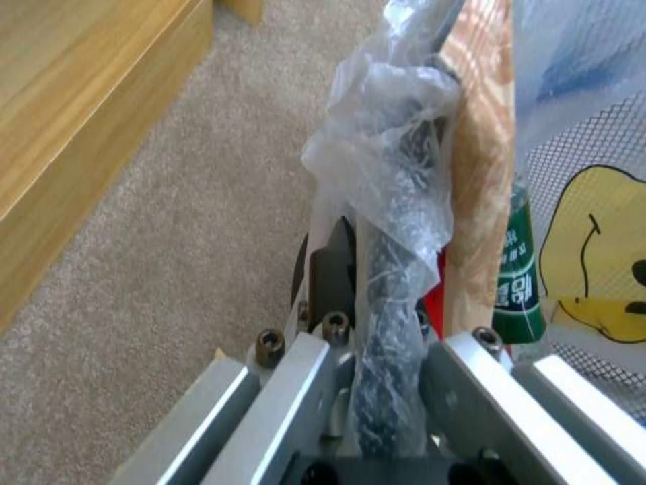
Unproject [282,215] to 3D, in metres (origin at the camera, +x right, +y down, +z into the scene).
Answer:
(-0.056, -0.032, 0.477)

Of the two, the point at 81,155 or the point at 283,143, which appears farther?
the point at 283,143

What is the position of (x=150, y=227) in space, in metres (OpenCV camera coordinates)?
(-0.216, -0.017, 0.413)

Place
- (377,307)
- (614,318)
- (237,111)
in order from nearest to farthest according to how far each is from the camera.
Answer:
(377,307) → (614,318) → (237,111)

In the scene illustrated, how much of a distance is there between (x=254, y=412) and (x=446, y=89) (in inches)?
3.33

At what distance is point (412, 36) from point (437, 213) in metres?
0.047

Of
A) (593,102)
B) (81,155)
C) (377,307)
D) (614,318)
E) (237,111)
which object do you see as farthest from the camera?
(237,111)

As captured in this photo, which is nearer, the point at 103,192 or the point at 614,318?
the point at 614,318

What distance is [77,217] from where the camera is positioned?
37.7 cm

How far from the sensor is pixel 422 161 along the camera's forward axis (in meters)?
0.102

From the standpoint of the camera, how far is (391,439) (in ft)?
0.309

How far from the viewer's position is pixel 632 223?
181mm

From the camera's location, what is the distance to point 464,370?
0.268ft

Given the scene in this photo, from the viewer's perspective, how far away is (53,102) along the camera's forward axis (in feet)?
1.092

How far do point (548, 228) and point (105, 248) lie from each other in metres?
0.442

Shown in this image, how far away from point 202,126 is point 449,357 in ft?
1.567

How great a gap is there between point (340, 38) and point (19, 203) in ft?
1.841

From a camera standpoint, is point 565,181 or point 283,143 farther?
point 283,143

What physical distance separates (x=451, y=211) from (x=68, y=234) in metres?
0.427

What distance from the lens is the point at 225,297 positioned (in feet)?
1.361

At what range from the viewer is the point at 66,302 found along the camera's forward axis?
14.07 inches

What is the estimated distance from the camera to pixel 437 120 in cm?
10.1

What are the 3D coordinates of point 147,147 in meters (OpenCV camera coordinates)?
(-0.239, -0.101, 0.449)
